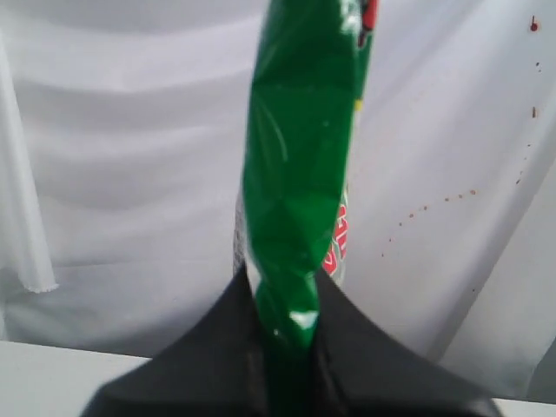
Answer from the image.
Operator: If I'm looking through this camera, how far away is the spot at (423, 347)? Give it in cm. Just the number.
Robot: 82.4
Operator: Depth estimate for the green seaweed snack bag at (300, 166), please. Give it in cm. Just the number.
Robot: 7.5
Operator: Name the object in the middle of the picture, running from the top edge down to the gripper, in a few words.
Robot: A shiny green packet
Operator: From the spot at (423, 347), how far is the green seaweed snack bag at (300, 166)? Give it in cm. Just the number.
Robot: 85.5
Operator: camera to the spot at (380, 294) distance pls
Give it in cm. Just the number.
Robot: 78.4
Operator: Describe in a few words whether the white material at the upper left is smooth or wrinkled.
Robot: Wrinkled, with horizontal creases
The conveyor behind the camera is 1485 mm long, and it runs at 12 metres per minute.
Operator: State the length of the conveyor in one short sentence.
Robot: The conveyor is 1485 mm long.
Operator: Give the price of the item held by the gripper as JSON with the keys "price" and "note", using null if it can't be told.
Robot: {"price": null, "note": "The price can't be told from the photo."}
